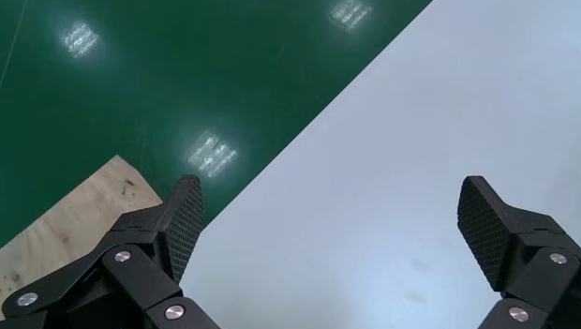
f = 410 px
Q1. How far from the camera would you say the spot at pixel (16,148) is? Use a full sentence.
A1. Seen from the camera, the spot at pixel (16,148) lies at a depth of 50.8 centimeters.

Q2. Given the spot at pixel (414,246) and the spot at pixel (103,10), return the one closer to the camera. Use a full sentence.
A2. Looking at the spot at pixel (414,246) and the spot at pixel (103,10), what sits nearer the lens is the spot at pixel (414,246).

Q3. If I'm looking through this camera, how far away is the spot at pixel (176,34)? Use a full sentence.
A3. The depth of the spot at pixel (176,34) is 53.5 centimeters.

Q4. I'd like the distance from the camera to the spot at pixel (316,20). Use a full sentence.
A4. Seen from the camera, the spot at pixel (316,20) lies at a depth of 53.2 centimeters.

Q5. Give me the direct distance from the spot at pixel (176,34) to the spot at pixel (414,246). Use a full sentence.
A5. The segment joining the spot at pixel (176,34) and the spot at pixel (414,246) has a length of 39.7 centimeters.

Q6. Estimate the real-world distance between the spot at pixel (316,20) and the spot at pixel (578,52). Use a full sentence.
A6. The actual distance between the spot at pixel (316,20) and the spot at pixel (578,52) is close to 33.9 centimeters.

